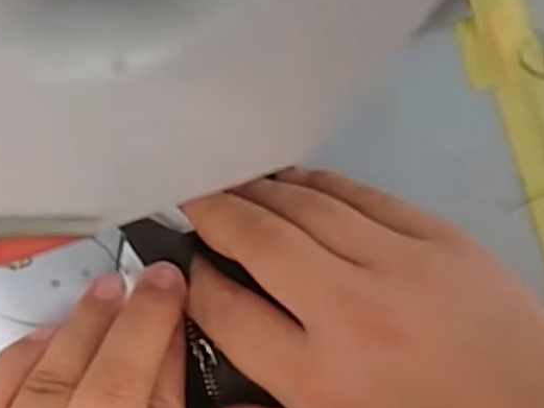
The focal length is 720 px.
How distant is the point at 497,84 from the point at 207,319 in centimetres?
16.4

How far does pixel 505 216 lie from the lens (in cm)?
31.4

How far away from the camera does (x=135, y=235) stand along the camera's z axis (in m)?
0.252

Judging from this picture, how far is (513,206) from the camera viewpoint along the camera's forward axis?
316 millimetres

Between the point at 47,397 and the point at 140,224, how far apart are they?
69 millimetres

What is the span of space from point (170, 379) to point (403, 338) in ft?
0.250

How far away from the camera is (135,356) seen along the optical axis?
0.215 m

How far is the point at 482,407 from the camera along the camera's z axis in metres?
0.222

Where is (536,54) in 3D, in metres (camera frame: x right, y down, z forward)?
(0.109, -0.061, 0.321)

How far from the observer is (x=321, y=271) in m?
0.228

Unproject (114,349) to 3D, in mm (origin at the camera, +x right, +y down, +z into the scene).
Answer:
(-49, 46, 215)

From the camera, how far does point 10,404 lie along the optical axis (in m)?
0.215

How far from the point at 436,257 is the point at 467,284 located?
0.044 feet

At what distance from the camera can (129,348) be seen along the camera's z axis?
0.216 meters

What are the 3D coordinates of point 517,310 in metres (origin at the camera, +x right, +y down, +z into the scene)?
(0.081, 0.037, 0.245)

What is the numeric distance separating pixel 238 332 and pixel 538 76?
178mm

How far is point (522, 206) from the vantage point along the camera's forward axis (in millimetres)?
316

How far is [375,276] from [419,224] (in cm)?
3.0
